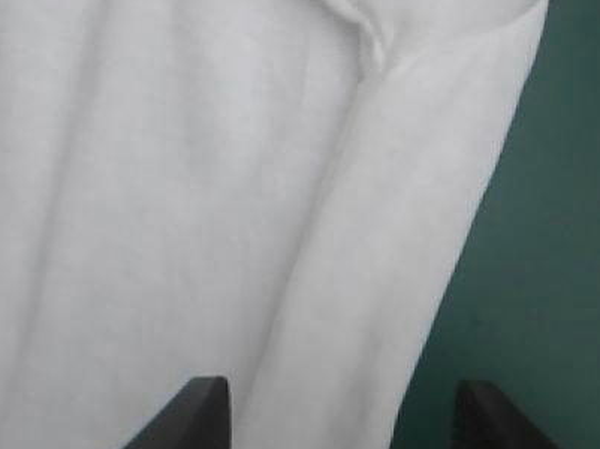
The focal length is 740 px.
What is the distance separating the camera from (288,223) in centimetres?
18.9

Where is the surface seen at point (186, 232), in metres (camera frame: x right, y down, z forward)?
(-0.029, 0.002, 0.189)

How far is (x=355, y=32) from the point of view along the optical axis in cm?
19.7

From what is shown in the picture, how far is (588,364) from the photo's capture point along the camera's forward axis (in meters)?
0.177

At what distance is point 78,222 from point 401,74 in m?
0.092

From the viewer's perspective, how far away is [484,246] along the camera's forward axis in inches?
7.26

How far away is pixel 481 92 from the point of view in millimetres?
189

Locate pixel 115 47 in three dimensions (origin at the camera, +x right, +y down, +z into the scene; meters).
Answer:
(-0.050, -0.048, 0.204)

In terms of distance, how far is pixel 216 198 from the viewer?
0.626ft

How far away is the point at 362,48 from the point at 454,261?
2.41 inches

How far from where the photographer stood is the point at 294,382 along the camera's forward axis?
0.180 meters

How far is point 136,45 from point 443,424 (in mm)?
128

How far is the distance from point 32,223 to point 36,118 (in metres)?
0.029

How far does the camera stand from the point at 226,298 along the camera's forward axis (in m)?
0.185

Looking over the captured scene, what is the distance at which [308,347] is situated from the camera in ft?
0.596

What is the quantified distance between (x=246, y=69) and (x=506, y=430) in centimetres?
12.9

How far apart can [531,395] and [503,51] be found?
0.286ft

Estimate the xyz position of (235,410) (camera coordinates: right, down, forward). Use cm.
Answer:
(-1.6, 4.6, 18.1)
